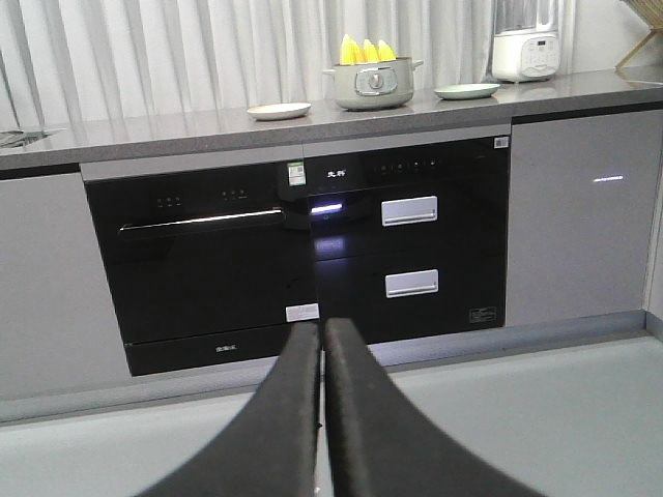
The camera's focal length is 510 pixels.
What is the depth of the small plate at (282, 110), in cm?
148.6
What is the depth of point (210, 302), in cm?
152.4
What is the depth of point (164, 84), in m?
1.907
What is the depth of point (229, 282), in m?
1.507
